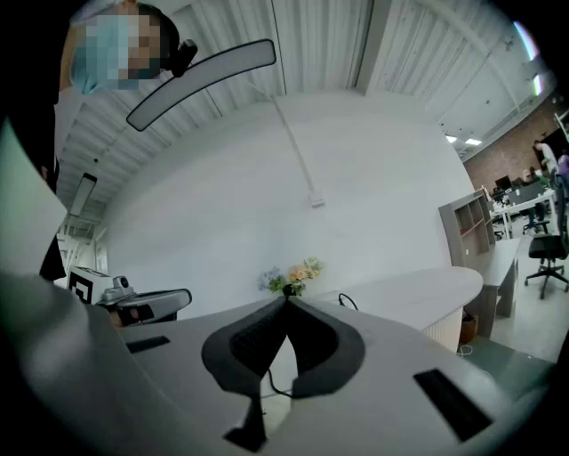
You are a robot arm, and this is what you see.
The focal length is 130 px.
> please estimate depth for the surface at 229,247
Use inches. Number only.
34.2
> Work out how far the surface at 292,286 is from the camera's viewpoint. Use inches. Number only.
25.7
> Find the distance between the surface at 368,172 and the camera. Use inches. Number only.
33.4
> Depth reading at the surface at 200,172 in inches? Number only.
39.6
> What's the z-distance of the surface at 248,111 from the camera in inches? Number only.
42.5
> how far between the surface at 292,286 and the surface at 277,244
Use inches. Number only.
11.1
> depth of the surface at 277,244
Use inches. Number only.
33.0
> Could you tell me how far apart the surface at 248,111 and the surface at 186,147 really are in inches? Number only.
29.7
